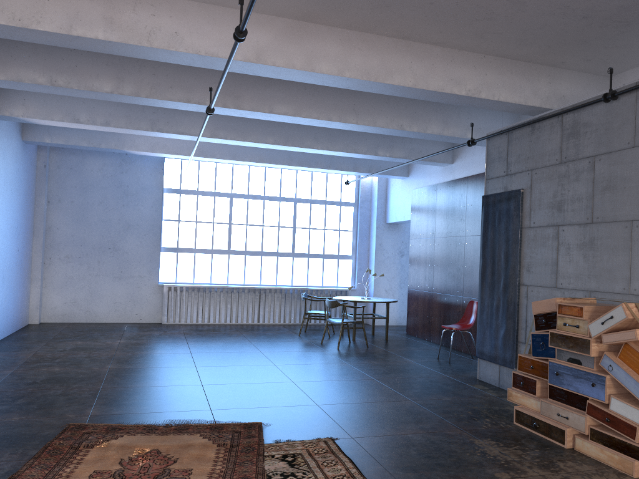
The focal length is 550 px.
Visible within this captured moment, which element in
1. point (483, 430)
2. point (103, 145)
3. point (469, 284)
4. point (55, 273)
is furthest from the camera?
point (55, 273)

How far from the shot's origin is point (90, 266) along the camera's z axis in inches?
463

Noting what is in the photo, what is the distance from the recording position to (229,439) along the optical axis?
453cm

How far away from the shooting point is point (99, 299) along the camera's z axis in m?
11.8

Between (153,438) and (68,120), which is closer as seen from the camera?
(153,438)

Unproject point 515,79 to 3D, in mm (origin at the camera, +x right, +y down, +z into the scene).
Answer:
(2021, -2016, 6472)

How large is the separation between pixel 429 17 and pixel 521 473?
4201 millimetres

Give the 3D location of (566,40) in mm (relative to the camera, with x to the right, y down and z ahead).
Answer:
(2373, -2236, 5861)

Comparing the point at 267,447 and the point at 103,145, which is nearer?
the point at 267,447

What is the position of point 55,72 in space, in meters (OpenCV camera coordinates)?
(-3.41, -2.13, 6.56)

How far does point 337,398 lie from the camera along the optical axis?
6177 millimetres

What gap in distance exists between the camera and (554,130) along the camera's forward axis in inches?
248

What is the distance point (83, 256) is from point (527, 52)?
31.6 ft

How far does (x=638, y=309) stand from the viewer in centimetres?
432

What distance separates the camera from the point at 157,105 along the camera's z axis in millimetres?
7193

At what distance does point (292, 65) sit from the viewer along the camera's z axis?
221 inches

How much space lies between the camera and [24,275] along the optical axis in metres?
10.6

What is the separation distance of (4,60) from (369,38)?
424cm

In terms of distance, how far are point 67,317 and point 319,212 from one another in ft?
19.8

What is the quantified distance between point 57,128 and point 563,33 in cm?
870

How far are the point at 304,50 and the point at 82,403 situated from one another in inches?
166

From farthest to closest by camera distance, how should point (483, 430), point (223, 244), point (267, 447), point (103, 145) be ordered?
point (223, 244)
point (103, 145)
point (483, 430)
point (267, 447)

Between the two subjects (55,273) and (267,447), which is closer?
(267,447)
